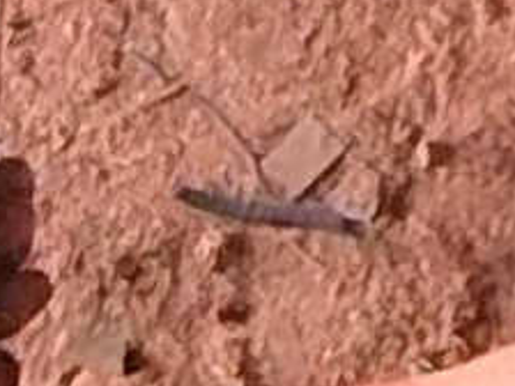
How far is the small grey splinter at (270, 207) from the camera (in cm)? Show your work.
Opposite edges: (178, 200), (366, 224)
True size: about 12.9 cm
Apparent size = sqrt((366 - 178)^2 + (224 - 200)^2) = 190 px
Focal length: about 1440 px
Distance from the camera = focal length * true size / apparent size = 1440 * 12.9 / 190 = 97.8 cm
